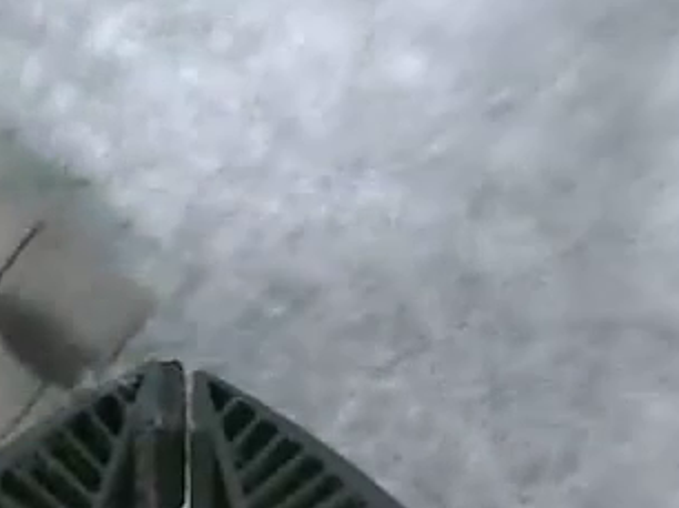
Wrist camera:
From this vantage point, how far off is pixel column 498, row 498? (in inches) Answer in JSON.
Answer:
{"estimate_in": 6.9}
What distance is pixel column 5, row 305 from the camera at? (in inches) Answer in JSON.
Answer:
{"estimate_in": 5.4}
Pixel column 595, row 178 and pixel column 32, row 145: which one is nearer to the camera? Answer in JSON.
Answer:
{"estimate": "pixel column 32, row 145"}
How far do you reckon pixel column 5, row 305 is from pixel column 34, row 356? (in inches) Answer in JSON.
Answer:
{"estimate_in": 0.3}
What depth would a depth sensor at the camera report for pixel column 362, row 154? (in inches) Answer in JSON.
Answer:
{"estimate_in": 6.4}
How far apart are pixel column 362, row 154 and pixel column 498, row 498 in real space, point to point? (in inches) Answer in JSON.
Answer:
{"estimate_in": 2.5}
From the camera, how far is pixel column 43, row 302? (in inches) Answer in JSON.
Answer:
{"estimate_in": 5.4}
